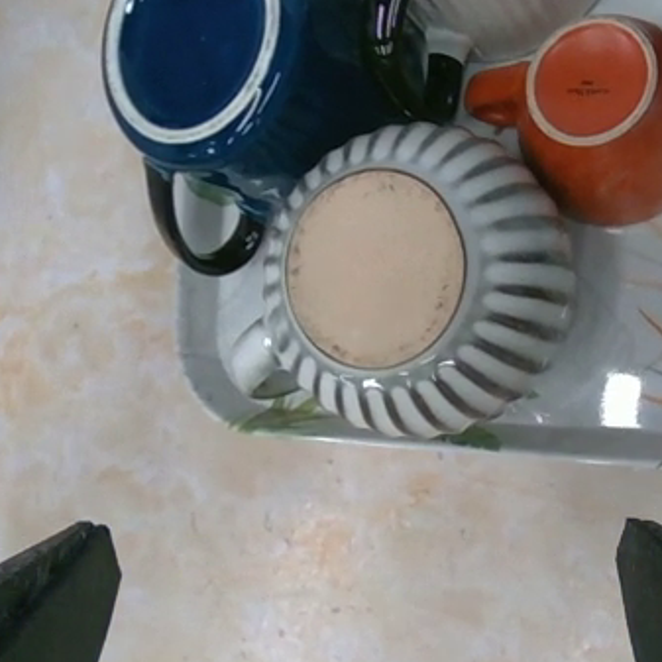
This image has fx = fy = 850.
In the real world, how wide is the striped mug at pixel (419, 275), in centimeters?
10 centimeters
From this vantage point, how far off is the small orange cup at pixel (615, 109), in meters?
0.24 meters
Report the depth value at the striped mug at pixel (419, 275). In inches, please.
10 inches
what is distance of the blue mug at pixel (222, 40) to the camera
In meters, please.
0.26 meters
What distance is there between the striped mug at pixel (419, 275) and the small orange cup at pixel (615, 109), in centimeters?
7 centimeters
